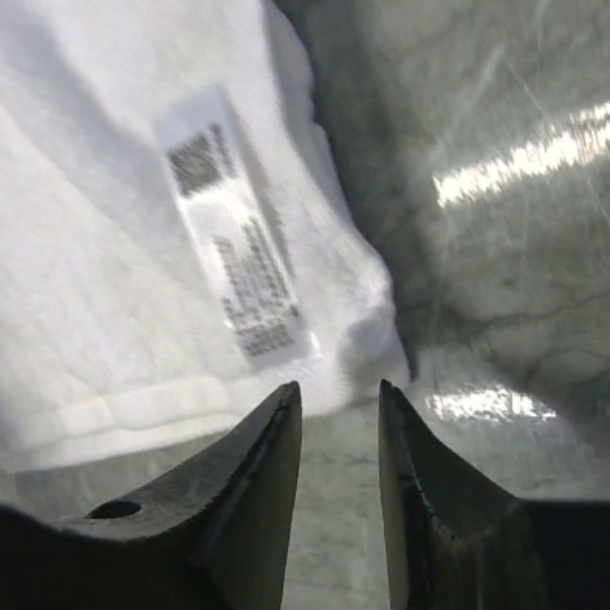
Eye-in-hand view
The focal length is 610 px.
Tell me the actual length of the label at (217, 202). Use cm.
8.4 centimetres
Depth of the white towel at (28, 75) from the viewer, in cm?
22.4 centimetres
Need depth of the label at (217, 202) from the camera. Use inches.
7.1 inches
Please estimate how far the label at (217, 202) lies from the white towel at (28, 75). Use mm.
107 millimetres
